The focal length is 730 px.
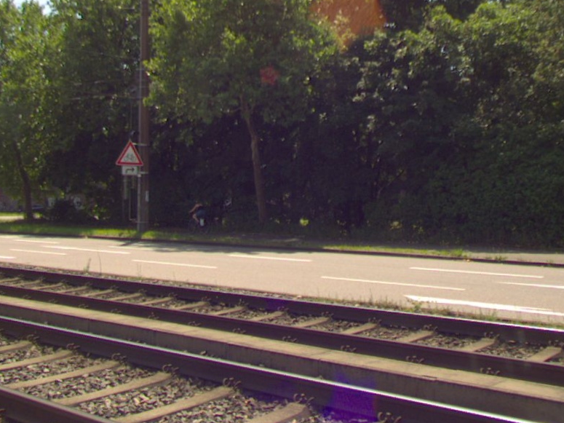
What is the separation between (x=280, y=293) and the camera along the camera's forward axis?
38.6ft

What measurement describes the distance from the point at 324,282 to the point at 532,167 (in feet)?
41.9

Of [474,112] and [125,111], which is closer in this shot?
[474,112]

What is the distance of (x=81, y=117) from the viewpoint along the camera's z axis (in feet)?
130

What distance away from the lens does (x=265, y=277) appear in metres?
14.5

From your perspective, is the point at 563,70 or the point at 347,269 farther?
the point at 563,70

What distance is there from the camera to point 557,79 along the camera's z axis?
23209 millimetres

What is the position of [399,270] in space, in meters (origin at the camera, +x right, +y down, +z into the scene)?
(2.69, 1.31, 16.76)

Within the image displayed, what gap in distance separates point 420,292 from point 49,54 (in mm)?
32015

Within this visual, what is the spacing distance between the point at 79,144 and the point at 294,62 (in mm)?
21673

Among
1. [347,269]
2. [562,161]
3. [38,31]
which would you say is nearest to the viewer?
[347,269]

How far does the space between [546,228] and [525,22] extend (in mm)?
7357

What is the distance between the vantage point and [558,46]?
2336 cm

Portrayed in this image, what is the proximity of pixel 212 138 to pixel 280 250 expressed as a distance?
65.8 ft

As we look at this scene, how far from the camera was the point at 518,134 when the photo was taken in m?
23.8

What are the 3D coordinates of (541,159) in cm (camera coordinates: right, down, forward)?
(818, -159, 2305)

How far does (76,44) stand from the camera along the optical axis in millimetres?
38946

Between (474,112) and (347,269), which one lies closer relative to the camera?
(347,269)

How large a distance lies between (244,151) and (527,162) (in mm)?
15846

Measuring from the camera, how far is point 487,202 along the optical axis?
24.1m

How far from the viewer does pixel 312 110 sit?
30225 millimetres

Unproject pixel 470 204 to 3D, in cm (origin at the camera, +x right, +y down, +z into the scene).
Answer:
(636, -24, 2469)

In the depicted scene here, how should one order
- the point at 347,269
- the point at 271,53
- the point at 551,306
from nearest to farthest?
the point at 551,306, the point at 347,269, the point at 271,53
